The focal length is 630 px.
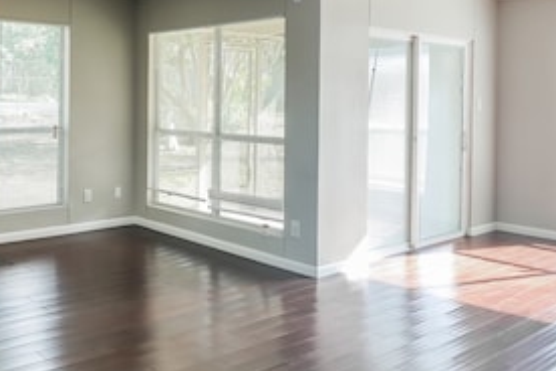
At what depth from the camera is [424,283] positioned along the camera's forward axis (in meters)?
5.46

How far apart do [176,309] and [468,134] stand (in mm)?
4090

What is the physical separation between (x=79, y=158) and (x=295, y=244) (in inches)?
96.2

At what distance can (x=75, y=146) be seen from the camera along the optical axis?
6.30m

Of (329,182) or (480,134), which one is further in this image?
(480,134)

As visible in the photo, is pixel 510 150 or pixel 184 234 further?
pixel 510 150

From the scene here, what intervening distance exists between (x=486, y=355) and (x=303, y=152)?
201 cm

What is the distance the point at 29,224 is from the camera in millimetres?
6047

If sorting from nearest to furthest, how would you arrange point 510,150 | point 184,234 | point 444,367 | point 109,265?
point 444,367 < point 109,265 < point 184,234 < point 510,150

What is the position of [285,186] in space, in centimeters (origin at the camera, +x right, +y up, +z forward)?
(3, 1, 553)

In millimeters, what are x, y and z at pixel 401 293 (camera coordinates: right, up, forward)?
(866, -772, 5150)

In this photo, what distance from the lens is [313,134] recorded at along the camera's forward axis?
5267 mm

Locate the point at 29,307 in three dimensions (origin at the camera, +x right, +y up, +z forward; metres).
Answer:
(-1.68, -0.83, 4.16)

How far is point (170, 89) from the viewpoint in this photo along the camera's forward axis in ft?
21.5

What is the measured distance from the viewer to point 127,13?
6.58m

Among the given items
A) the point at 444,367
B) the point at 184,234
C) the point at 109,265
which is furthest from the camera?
the point at 184,234

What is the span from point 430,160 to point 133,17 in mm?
3387

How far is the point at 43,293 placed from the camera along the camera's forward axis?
175 inches

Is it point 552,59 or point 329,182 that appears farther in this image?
point 552,59

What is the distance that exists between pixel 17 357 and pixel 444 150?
4846 mm

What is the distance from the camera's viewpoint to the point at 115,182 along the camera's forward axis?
675 cm

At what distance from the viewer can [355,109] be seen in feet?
18.4

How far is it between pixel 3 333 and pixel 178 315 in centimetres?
114
